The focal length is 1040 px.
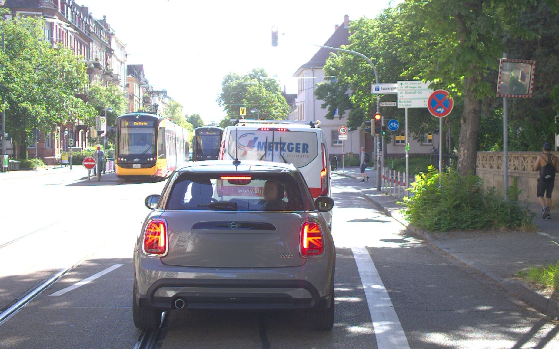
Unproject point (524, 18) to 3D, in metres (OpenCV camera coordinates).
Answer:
(5.45, -3.45, 23.09)

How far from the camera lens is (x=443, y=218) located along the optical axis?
66.4 feet

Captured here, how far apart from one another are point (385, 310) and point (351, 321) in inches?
34.1

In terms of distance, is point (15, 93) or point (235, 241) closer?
point (235, 241)

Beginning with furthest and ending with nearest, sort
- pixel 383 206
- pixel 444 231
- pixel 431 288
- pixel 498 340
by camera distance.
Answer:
pixel 383 206 → pixel 444 231 → pixel 431 288 → pixel 498 340

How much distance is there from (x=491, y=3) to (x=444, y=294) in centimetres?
1052

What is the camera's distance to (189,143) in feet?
219

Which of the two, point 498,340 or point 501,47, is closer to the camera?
point 498,340

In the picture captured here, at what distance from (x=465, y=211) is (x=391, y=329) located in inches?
448

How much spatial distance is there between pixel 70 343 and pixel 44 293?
2.97 metres

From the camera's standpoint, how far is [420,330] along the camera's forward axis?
9216mm

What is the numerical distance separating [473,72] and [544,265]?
24.9 feet

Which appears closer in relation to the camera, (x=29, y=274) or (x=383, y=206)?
(x=29, y=274)

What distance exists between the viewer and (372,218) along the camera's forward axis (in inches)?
998

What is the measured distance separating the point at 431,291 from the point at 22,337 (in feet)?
17.2

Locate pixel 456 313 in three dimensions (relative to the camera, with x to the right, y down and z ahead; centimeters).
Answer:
(177, 138, 1041)

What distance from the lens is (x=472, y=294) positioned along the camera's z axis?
11839 mm

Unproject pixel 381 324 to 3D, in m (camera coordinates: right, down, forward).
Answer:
(0.92, 1.34, 9.34)

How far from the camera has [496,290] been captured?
40.3ft

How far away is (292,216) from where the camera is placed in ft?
27.6

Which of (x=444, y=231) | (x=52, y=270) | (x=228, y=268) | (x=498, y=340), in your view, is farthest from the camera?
(x=444, y=231)

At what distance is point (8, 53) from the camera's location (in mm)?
70320

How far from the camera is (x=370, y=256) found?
624 inches
